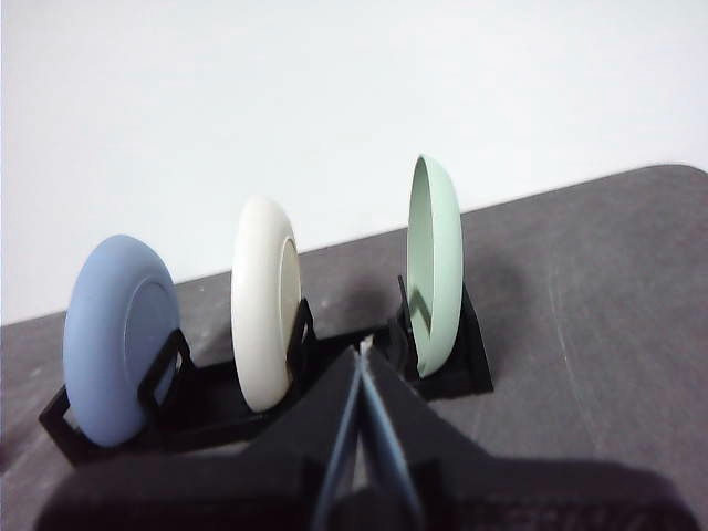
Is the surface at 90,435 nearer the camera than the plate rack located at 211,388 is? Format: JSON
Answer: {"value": true}
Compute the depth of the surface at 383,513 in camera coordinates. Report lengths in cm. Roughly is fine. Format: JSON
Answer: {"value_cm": 10}
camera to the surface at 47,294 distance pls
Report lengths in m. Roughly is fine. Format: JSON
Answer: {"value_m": 0.87}
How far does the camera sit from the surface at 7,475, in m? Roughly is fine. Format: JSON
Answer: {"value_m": 0.52}
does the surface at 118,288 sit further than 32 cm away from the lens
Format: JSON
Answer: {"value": true}
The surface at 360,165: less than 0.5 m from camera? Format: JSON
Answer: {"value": false}
